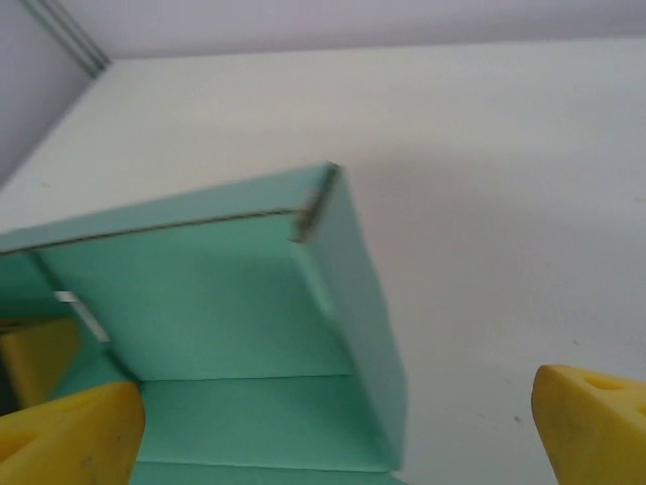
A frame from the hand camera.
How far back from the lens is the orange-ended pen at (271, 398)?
not visible

I want to know how far the bare white counter at (505, 201) is from the camera.
28.5cm

